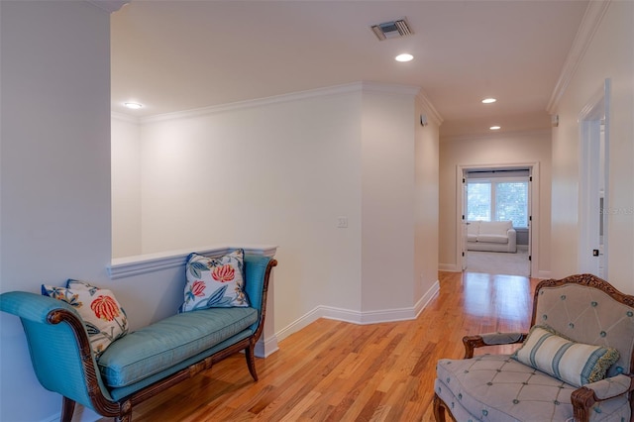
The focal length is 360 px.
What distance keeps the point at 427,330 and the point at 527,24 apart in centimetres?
281

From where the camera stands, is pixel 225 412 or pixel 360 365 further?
pixel 360 365

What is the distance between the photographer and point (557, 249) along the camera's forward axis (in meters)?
4.37

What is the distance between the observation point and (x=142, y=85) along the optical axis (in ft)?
12.7

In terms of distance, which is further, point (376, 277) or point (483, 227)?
point (483, 227)

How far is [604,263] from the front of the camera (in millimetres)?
2289

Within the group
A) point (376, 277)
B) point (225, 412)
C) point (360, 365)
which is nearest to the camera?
point (225, 412)

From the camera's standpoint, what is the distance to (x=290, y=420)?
2135mm

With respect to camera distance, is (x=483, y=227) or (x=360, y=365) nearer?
(x=360, y=365)

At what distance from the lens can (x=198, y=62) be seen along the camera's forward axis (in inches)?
128

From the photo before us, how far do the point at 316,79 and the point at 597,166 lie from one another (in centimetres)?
260

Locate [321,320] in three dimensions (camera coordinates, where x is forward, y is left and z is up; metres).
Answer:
(4.01, -0.05, -1.22)

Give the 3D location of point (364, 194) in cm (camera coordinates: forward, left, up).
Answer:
(390, -51, 18)

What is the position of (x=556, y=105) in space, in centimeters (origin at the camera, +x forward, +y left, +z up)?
(430, -285, 126)

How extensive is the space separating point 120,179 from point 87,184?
133 inches

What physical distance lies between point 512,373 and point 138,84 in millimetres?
4111

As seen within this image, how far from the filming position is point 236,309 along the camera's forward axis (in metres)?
2.49

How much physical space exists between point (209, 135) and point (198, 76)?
1.31 meters

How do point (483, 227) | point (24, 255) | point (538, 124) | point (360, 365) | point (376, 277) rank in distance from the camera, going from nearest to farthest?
point (24, 255) < point (360, 365) < point (376, 277) < point (538, 124) < point (483, 227)

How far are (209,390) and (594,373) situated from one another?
2197mm

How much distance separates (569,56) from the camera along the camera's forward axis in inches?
121

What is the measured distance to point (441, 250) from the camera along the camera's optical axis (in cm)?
689

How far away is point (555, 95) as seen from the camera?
13.4 ft
